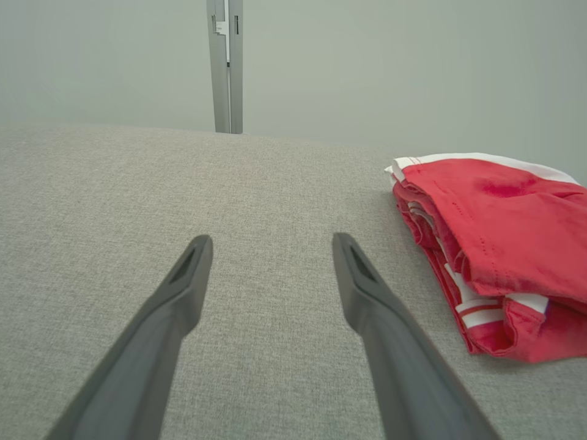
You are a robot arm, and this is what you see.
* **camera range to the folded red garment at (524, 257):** 18.4 centimetres
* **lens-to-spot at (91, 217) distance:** 25.0 centimetres
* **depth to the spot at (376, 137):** 79.1 centimetres
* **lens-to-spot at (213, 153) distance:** 37.4 centimetres
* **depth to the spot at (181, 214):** 26.3 centimetres
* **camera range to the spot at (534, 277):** 17.7 centimetres
